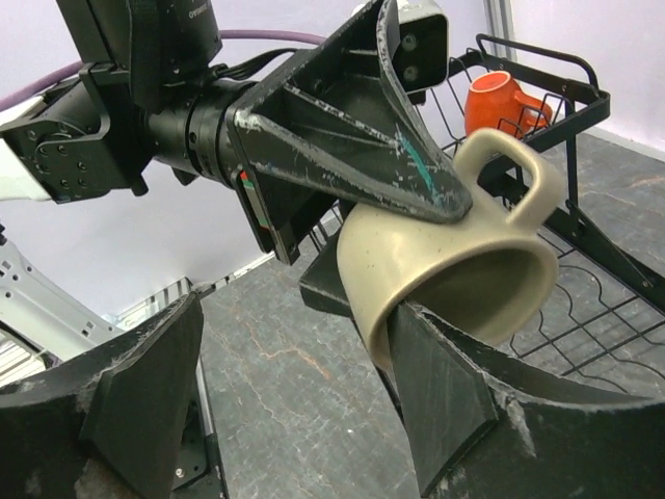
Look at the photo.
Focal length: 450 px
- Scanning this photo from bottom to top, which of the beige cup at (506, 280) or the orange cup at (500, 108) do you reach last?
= the orange cup
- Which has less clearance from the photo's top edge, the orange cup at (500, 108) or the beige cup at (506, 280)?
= the orange cup
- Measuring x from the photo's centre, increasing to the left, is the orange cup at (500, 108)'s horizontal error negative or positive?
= negative
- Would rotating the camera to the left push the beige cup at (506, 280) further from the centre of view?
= yes
